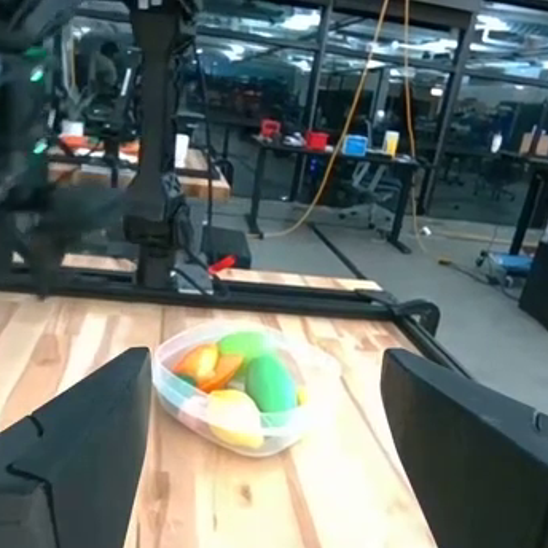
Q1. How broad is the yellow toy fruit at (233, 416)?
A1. 44 millimetres

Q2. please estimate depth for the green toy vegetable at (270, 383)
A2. 474 millimetres

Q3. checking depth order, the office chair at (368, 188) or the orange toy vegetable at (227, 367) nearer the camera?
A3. the orange toy vegetable

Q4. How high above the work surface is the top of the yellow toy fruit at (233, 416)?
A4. 47 millimetres

